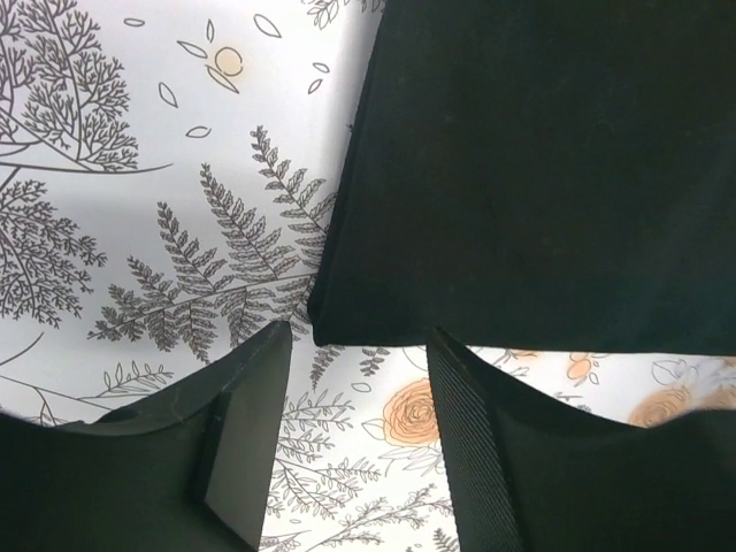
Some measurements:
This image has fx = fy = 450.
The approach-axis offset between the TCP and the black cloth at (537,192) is 4.3 centimetres.
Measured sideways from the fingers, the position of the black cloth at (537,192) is 6.4 centimetres to the right.
